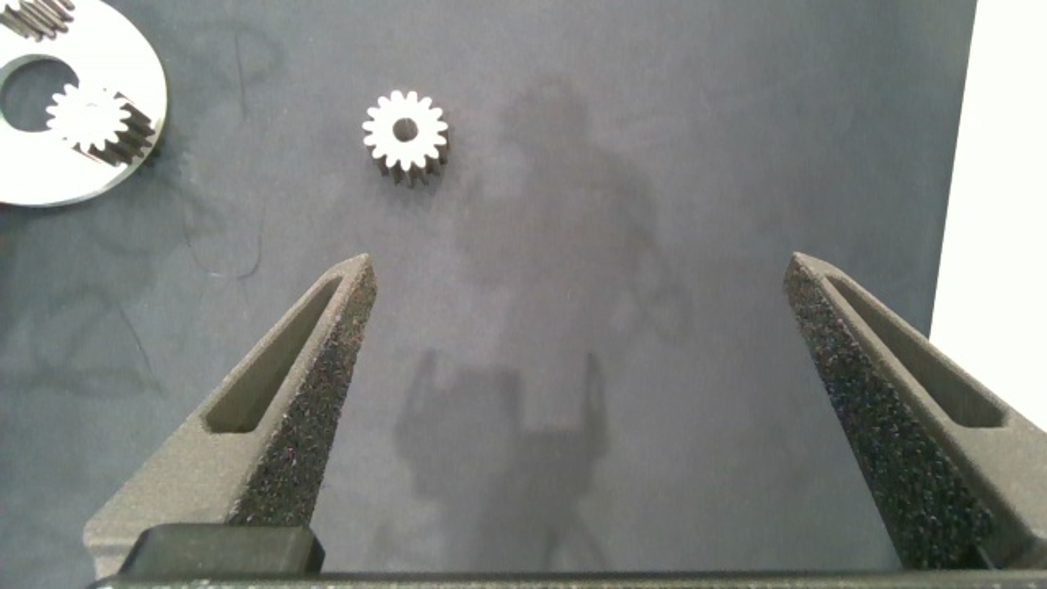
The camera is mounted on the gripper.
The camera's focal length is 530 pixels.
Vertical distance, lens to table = 345 mm.
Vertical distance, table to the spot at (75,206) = 0 mm.
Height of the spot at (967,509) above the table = 278 mm.
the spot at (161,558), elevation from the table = 277 mm.
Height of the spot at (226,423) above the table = 258 mm.
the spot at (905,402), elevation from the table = 267 mm.
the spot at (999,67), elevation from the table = 15 mm.
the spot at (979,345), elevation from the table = 20 mm.
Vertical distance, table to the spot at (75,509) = 0 mm.
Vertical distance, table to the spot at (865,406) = 256 mm.
